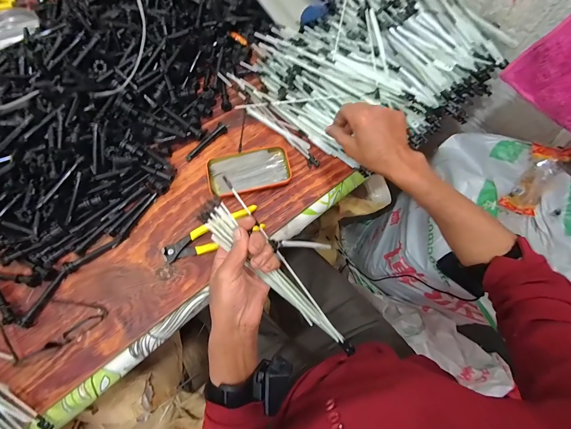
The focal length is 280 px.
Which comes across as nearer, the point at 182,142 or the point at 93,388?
the point at 93,388

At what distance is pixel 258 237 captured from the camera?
1.106 feet

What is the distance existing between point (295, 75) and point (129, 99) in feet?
1.017

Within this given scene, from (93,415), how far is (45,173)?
55.8 cm

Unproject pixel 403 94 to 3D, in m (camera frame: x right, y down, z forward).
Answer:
(0.202, -0.205, 0.483)

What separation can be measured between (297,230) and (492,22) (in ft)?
1.919

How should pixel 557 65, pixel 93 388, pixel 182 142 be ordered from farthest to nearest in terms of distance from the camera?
1. pixel 182 142
2. pixel 93 388
3. pixel 557 65

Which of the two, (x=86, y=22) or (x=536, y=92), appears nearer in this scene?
(x=536, y=92)

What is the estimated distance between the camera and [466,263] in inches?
15.14

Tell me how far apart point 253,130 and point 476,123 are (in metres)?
0.611

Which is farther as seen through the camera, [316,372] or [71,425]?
[71,425]

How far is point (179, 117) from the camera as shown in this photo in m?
0.530

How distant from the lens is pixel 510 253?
0.351m

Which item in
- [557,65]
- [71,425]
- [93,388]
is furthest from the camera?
[71,425]

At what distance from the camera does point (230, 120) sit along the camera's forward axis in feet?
1.835

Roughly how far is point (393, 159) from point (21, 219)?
59.1 centimetres

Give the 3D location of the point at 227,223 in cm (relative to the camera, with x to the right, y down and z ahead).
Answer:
(-7.3, 1.1, 35.6)

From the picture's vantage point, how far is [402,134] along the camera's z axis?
39.2cm

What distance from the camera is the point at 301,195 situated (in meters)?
0.500

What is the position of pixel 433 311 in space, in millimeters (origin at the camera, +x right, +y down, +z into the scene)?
(445, 292, 849)

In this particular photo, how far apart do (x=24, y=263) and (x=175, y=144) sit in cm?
31.3

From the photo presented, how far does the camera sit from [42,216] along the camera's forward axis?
0.460 meters

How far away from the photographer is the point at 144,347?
0.443 metres
